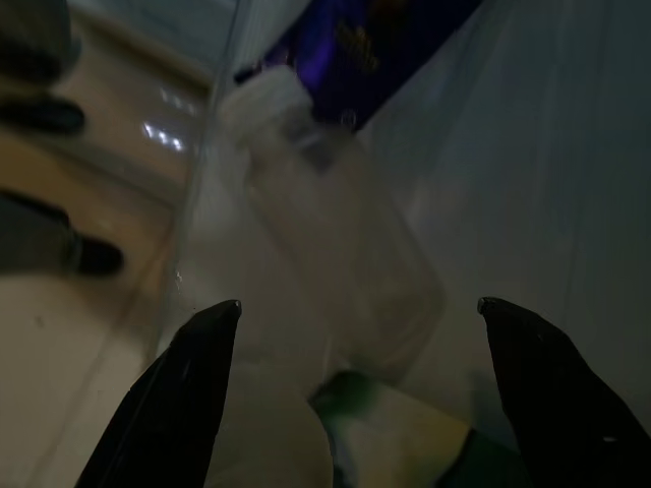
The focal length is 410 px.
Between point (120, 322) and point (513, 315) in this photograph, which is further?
point (120, 322)

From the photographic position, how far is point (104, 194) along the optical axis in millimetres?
801

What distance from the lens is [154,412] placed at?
0.240 feet

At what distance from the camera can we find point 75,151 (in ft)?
2.618

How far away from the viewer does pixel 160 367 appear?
8.3 cm

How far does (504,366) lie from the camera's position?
0.101m

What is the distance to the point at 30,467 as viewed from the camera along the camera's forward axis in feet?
2.303

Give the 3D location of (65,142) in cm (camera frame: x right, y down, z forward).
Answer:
(-50.8, -18.4, 79.5)

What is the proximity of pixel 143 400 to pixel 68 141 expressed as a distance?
88.7cm

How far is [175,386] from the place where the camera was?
0.255 ft

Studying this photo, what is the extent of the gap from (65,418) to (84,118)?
560 millimetres

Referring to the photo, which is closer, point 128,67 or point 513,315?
point 513,315

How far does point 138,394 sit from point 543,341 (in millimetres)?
84

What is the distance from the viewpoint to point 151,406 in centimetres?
7.4

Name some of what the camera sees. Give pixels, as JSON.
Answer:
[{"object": "clear plastic bottle", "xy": [341, 259]}]

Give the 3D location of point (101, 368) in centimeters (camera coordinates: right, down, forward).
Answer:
(-41.0, 24.0, 74.3)
